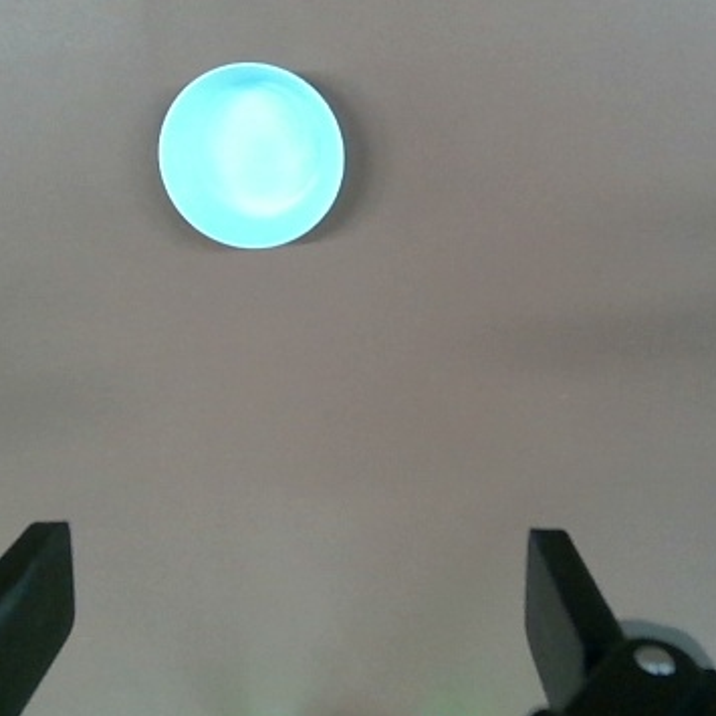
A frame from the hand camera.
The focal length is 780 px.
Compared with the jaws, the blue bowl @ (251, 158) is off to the left.
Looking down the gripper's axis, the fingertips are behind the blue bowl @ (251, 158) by thirty-nine centimetres.
